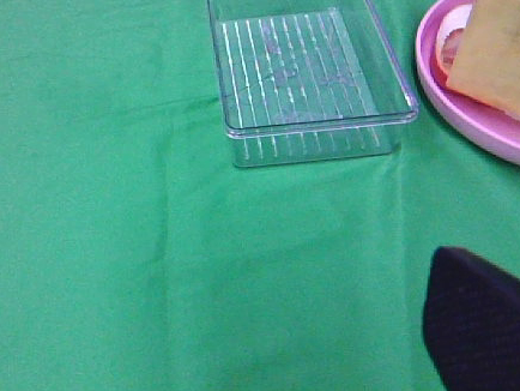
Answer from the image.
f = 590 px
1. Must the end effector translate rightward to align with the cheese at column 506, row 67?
Yes
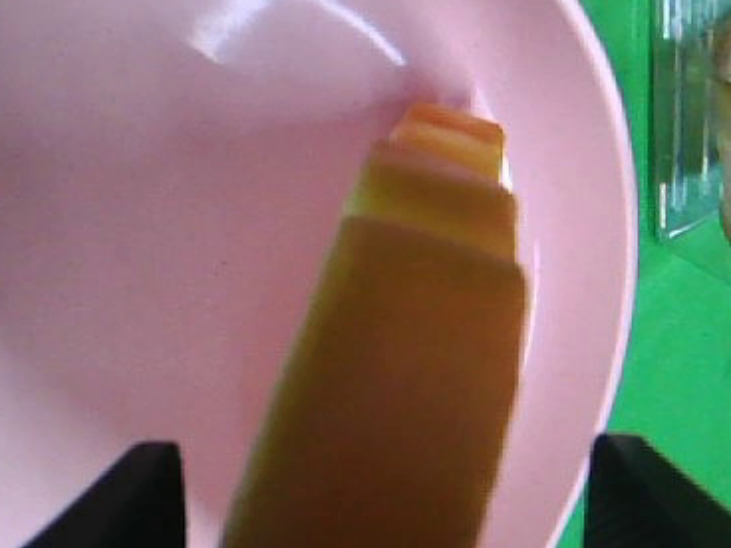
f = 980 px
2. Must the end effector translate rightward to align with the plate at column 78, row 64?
No
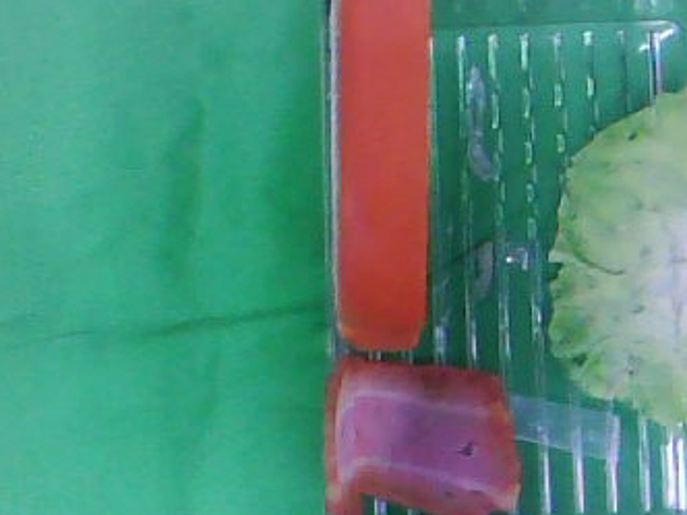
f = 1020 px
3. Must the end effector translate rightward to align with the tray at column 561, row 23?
Yes
